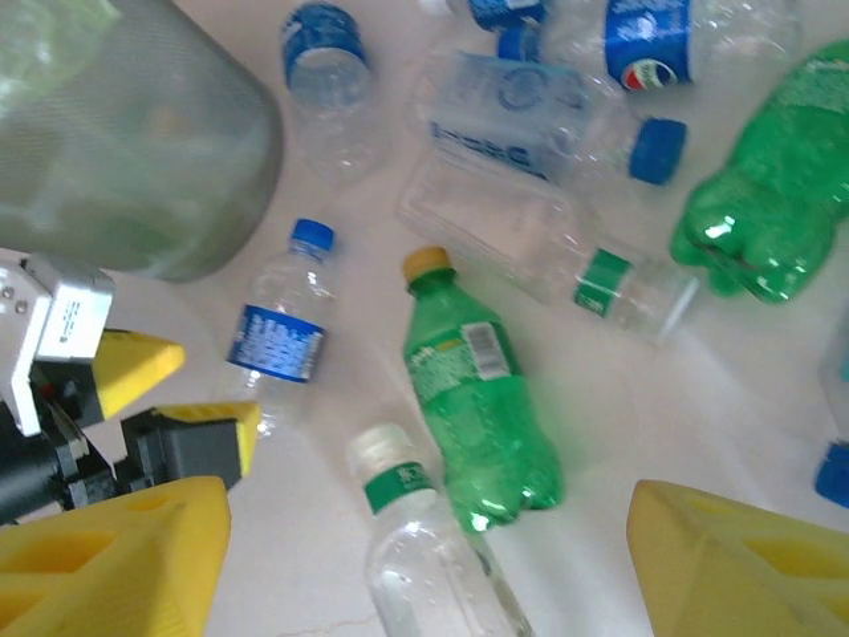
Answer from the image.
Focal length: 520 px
To place the white cap located at (385, 447) at the blue cap located at (655, 155), the robot would have to move it horizontally to the right in the image.
The green bottle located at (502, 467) is placed, relative to the blue cap located at (655, 155), to the left in this shot.
best vertical move in the frame to get closer to the blue cap located at (655, 155): up
Vertical direction of the green bottle from the blue cap located at (655, 155) in the frame: down
For the white cap located at (385, 447) versus the blue cap located at (655, 155) in the camera frame, the vertical direction is down.
